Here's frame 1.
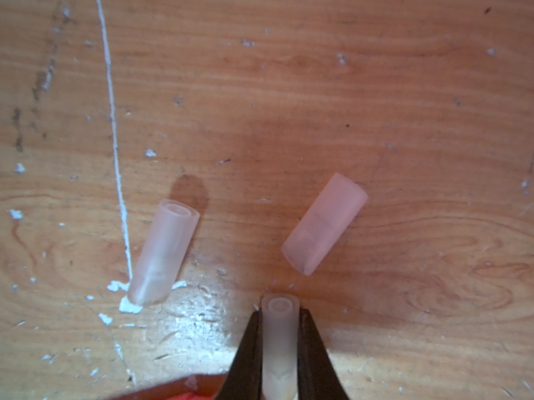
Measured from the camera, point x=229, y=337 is four inches away.
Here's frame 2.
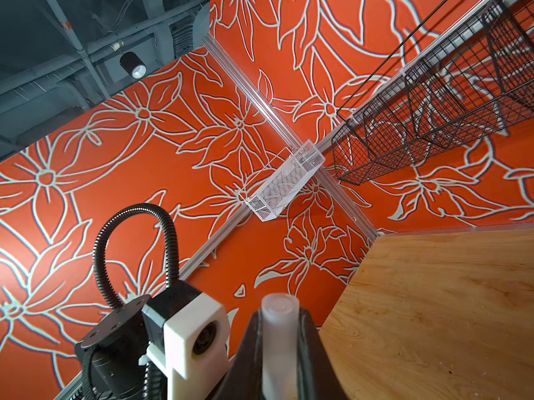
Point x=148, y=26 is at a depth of ninety inches.
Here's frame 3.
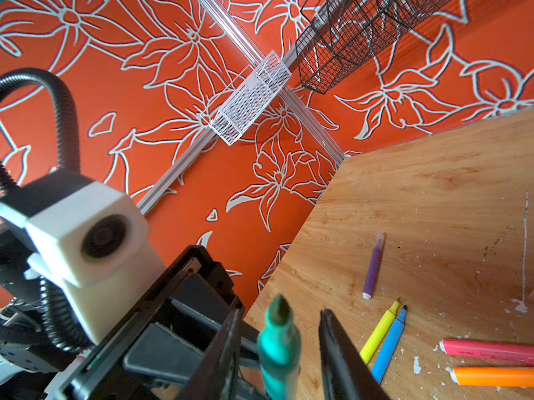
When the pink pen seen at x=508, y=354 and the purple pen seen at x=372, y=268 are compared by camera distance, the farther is the purple pen.
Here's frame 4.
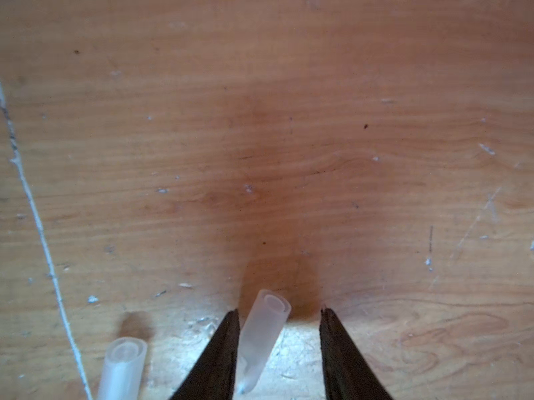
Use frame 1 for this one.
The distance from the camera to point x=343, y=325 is four inches.
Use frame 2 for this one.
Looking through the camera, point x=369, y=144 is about twenty-four inches away.
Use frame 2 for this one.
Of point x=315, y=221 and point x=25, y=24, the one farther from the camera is point x=25, y=24.
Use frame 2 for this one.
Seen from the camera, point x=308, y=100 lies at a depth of twenty-seven inches.
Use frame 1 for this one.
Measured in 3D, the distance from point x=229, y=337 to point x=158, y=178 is three inches.
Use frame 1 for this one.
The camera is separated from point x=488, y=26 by three inches.
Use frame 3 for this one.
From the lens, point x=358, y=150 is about thirty-three inches away.
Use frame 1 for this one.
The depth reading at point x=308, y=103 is three inches.
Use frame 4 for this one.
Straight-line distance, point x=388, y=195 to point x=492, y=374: four inches.
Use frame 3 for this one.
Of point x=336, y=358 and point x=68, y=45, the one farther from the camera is point x=68, y=45.
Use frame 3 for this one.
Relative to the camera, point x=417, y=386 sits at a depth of eleven inches.
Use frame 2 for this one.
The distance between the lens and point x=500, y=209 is nineteen inches.
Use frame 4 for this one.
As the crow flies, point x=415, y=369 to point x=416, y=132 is four inches.
